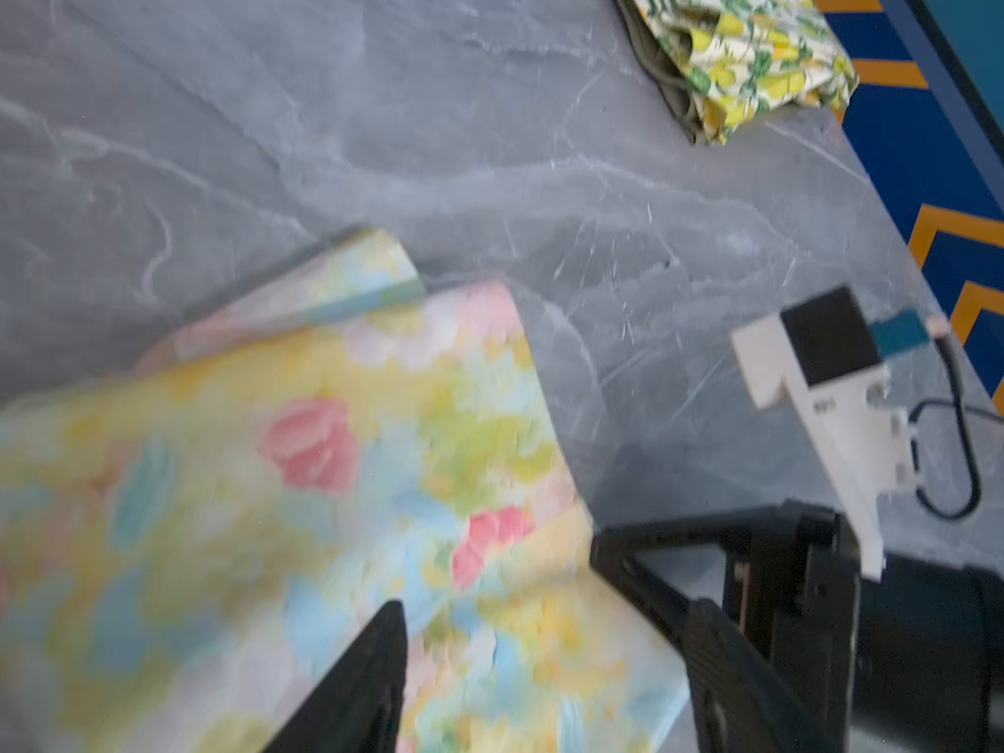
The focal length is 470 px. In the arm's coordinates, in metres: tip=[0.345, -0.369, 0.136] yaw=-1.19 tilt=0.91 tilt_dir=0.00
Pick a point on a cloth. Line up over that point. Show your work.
Cloth: pixel (301, 499)
Going straight down, the gripper lands at: (438, 586)
Offset right in the picture: about -0.052 m
Offset up in the picture: about 0.029 m
Picture right, in the arm's axes = (cos(yaw), sin(yaw)) = (cos(-1.19), sin(-1.19)) = (0.372, -0.928)
Picture up, in the arm's axes = (-sin(yaw), cos(yaw)) = (0.928, 0.372)
Move = offset right * picture right + offset up * picture up = -0.052 * (0.372, -0.928) + 0.029 * (0.928, 0.372) = (0.008, 0.059) m
New position = tip + move = (0.345, -0.369) + (0.008, 0.059) = (0.353, -0.310) m
Length of the move = sqrt(0.008^2 + 0.059^2) = 0.060 m
Lined up already (within 0.02 m)? 0.060 >= 0.02, so no
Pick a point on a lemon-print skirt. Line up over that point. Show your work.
Lemon-print skirt: pixel (733, 30)
Going straight down, the gripper lands at: (438, 586)
Offset right in the picture: about 0.156 m
Offset up in the picture: about 0.305 m
Picture right, in the arm's axes = (cos(yaw), sin(yaw)) = (cos(-1.19), sin(-1.19)) = (0.372, -0.928)
Picture up, in the arm's axes = (-sin(yaw), cos(yaw)) = (0.928, 0.372)
Move = offset right * picture right + offset up * picture up = 0.156 * (0.372, -0.928) + 0.305 * (0.928, 0.372) = (0.341, -0.031) m
New position = tip + move = (0.345, -0.369) + (0.341, -0.031) = (0.686, -0.400) m
Length of the move = sqrt(0.341^2 + (-0.031)^2) = 0.342 m
Lined up already (within 0.02 m)? 0.342 >= 0.02, so no
